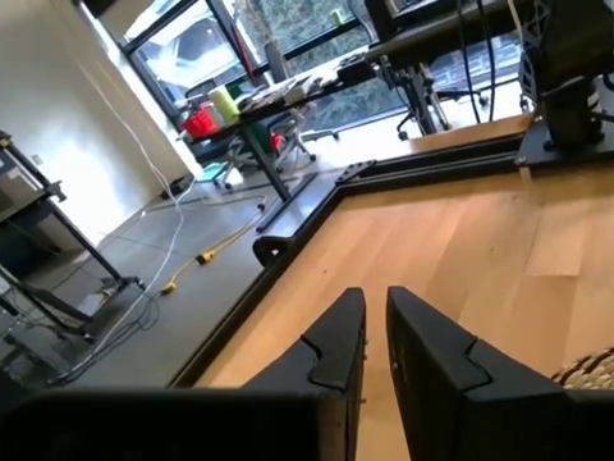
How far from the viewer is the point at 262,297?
599mm

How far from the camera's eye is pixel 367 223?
0.62 meters

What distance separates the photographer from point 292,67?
4.43 meters

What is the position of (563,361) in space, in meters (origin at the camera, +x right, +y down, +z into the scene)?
(0.191, 0.098, 0.290)

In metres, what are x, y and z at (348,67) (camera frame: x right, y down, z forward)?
(0.203, -0.786, 1.986)

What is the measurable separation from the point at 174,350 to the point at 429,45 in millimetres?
2258

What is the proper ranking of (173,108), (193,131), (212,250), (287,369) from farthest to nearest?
1. (173,108)
2. (212,250)
3. (193,131)
4. (287,369)

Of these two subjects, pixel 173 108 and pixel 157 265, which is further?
pixel 173 108

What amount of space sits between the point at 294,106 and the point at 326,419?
241.4cm

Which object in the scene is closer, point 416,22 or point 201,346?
point 201,346

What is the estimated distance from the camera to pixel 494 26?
2.474 ft

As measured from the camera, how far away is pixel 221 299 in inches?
110.14

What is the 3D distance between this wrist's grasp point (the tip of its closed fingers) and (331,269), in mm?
459

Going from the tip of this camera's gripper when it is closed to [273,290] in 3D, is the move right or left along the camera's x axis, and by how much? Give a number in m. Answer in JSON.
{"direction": "left", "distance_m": 0.066}

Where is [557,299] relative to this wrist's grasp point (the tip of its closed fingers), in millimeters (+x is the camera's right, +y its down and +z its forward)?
(196, 39, 229)

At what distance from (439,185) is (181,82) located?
481.0cm

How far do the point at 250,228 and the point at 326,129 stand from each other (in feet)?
5.33

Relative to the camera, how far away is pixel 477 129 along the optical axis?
0.66 m

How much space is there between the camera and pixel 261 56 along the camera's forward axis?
14.637ft

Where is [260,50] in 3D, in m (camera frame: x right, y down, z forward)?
(-0.485, -1.899, 4.424)

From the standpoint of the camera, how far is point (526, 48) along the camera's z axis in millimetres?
423

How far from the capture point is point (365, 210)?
649mm

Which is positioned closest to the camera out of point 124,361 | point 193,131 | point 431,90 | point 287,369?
point 287,369

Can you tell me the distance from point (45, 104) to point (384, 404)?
16.757ft

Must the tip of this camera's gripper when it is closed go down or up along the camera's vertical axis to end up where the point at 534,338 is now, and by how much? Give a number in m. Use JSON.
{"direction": "down", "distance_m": 0.068}

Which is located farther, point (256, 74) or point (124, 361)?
point (256, 74)

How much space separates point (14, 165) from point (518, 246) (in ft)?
11.04
